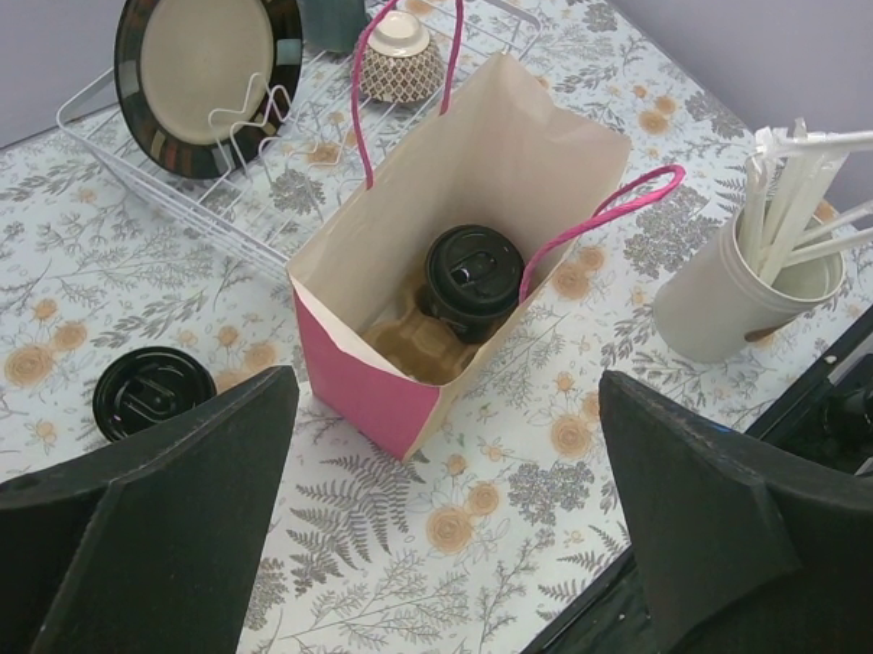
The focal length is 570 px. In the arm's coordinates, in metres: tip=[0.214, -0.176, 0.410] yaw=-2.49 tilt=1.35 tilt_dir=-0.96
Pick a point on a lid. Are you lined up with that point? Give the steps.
Lid: at (155, 383)
Spot straight below the gripper: (380, 532)
Gap right in the image ≈ -0.201 m
Gap up in the image ≈ 0.111 m
Image right, in the arm's axes = (cos(yaw), sin(yaw)) = (cos(-2.49), sin(-2.49)) = (-0.795, -0.606)
Image up, in the arm's axes = (-sin(yaw), cos(yaw)) = (0.606, -0.795)
Move = gap right × image right + gap up × image up = -0.201 × (-0.795, -0.606) + 0.111 × (0.606, -0.795) = (0.227, 0.034) m
Goal = tip + move = (0.214, -0.176) + (0.227, 0.034) = (0.441, -0.142) m
Length of the move = √(0.227² + 0.034²) = 0.230 m
Lined up (within 0.02 m)? 0.230 ≥ 0.02, so no
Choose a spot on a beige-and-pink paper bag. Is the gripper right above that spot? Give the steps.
Beige-and-pink paper bag: at (506, 162)
Spot straight below the gripper: (380, 532)
Gap right in the image ≈ 0.073 m
Gap up in the image ≈ 0.250 m
Image right, in the arm's axes = (cos(yaw), sin(yaw)) = (cos(-2.49), sin(-2.49)) = (-0.795, -0.606)
Image up, in the arm's axes = (-sin(yaw), cos(yaw)) = (0.606, -0.795)
Move = gap right × image right + gap up × image up = 0.073 × (-0.795, -0.606) + 0.250 × (0.606, -0.795) = (0.093, -0.243) m
Goal = tip + move = (0.214, -0.176) + (0.093, -0.243) = (0.307, -0.419) m
Length of the move = √(0.093² + (-0.243)²) = 0.260 m
Lined up (within 0.02 m)? 0.260 ≥ 0.02, so no
